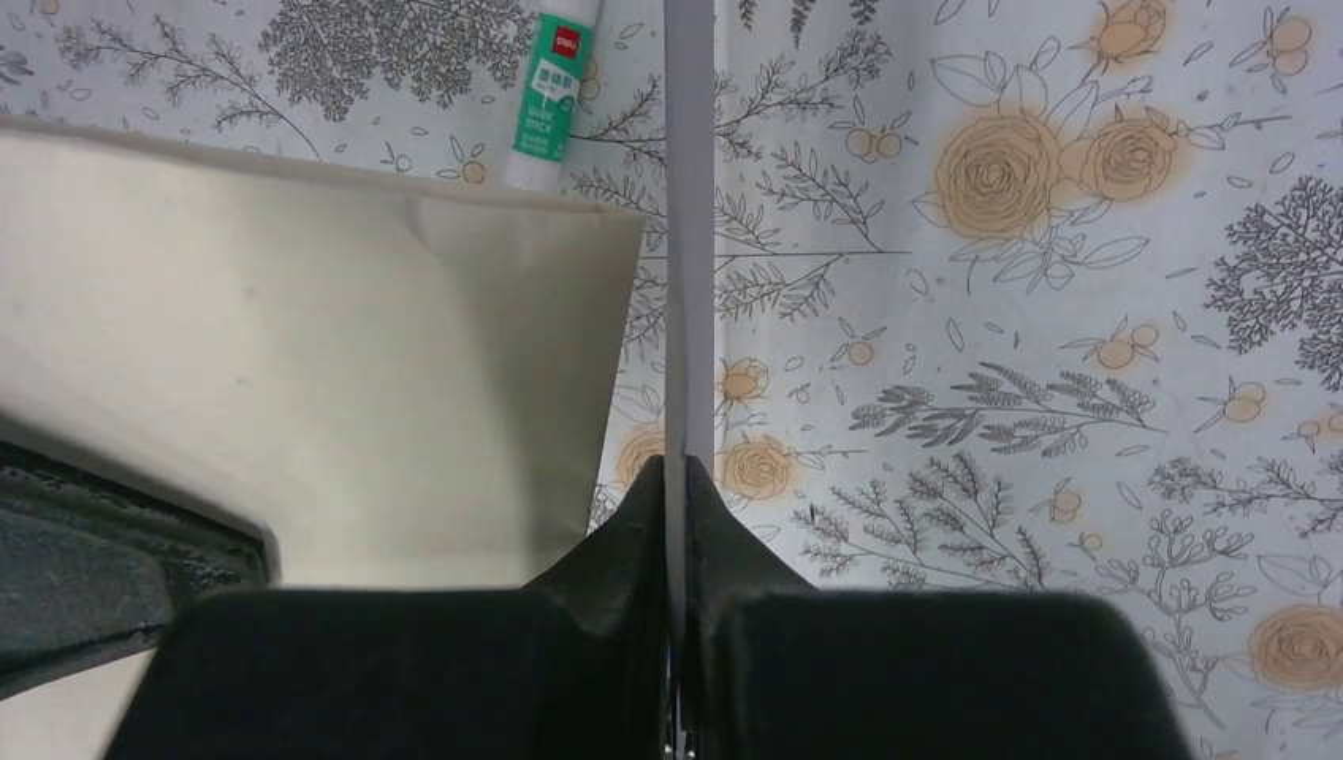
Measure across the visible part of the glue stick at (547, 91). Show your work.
Actual span ≈ 1.9 cm
Opposite edges: (523, 86), (576, 97)
Span in the image = sqrt((576 - 523)^2 + (97 - 86)^2) = 54 px
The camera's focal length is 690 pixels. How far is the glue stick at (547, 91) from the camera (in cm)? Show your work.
Distance = focal length * actual span / span in the image = 690 * 1.9 / 54 = 24.3 cm
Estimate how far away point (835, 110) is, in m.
0.240
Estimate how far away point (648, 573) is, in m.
0.086
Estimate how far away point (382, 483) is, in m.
0.108
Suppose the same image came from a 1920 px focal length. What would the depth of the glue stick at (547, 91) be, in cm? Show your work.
Distance = focal length * actual span / span in the image = 1920 * 1.9 / 54 = 67.6 cm
